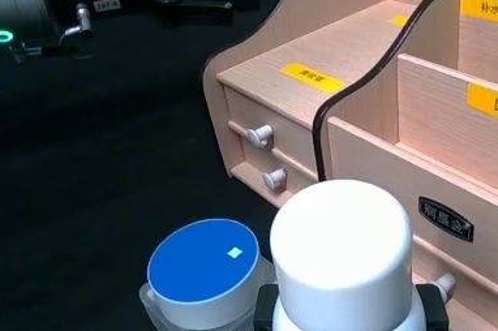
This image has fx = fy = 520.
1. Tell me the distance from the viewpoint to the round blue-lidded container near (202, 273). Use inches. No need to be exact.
9
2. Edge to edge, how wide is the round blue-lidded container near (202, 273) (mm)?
53
